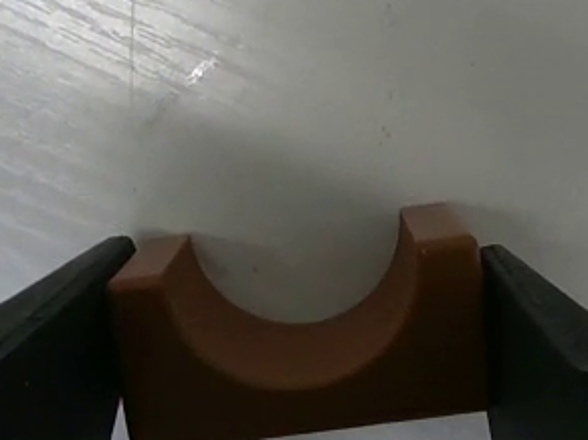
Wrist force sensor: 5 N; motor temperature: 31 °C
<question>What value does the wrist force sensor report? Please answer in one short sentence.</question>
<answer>The wrist force sensor reports 5 N.</answer>
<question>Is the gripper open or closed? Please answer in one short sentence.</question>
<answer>The gripper is closed around an object.</answer>
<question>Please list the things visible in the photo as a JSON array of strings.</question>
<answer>["brown arch-shaped block", "black gripper fingers", "pale surface"]</answer>
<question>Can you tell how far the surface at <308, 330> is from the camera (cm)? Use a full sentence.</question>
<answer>Relative to the camera, the surface at <308, 330> sits at a depth of 15.6 centimeters.</answer>
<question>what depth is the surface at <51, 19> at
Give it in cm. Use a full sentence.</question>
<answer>The estimated depth of the surface at <51, 19> from the camera is 14.5 centimeters.</answer>
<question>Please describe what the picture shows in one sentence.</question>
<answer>The picture shows a brown block with a curved cutout positioned between two black gripper fingers, against a pale, shiny surface.</answer>
